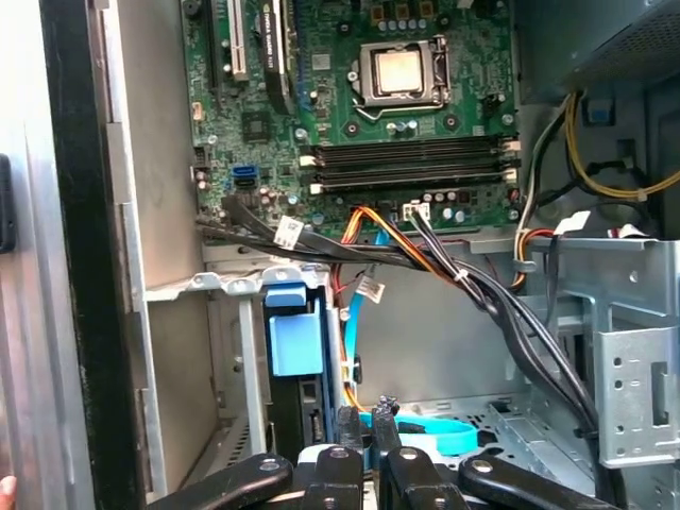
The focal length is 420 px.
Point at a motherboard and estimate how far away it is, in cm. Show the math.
Position in the image: (334, 106)
Edges: (191, 119), (515, 119)
Span in pixels = 515 - 191 = 324 px
True span ≈ 24.3 cm
Depth = focal length · true span / span in pixels = 420 · 24.3 / 324 = 31.5 cm
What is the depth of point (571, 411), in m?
0.22
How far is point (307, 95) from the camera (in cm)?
31.4
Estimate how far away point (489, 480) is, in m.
0.10
